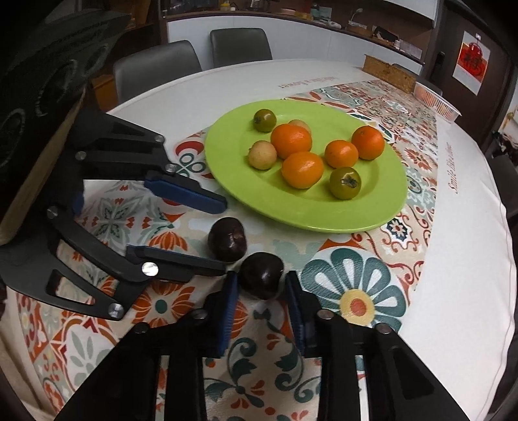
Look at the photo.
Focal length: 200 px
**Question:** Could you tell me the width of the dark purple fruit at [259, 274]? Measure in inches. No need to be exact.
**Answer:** 1

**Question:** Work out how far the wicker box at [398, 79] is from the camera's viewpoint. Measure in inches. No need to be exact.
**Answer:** 22

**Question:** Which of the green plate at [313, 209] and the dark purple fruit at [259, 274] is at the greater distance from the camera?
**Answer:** green plate

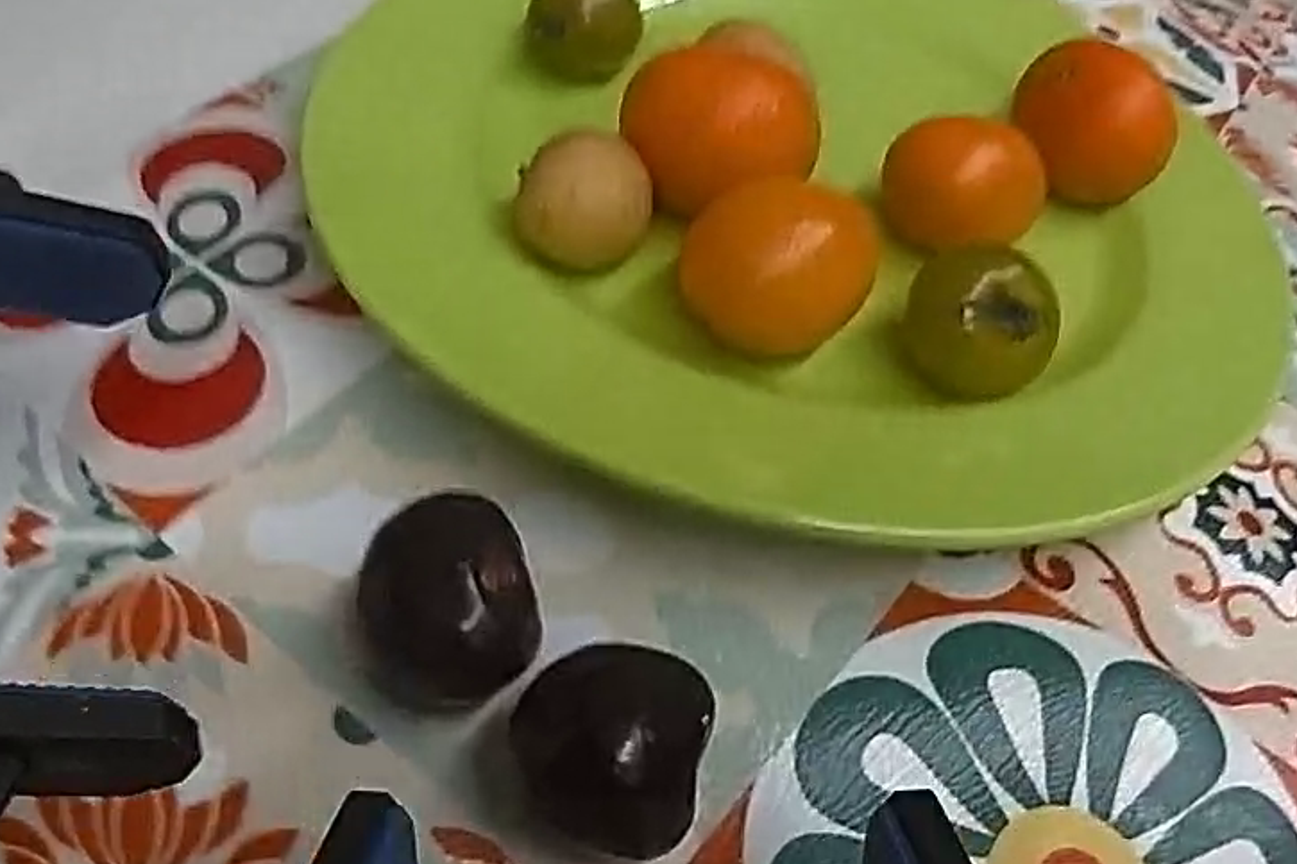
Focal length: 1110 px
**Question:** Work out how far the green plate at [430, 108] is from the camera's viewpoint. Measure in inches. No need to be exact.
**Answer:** 9

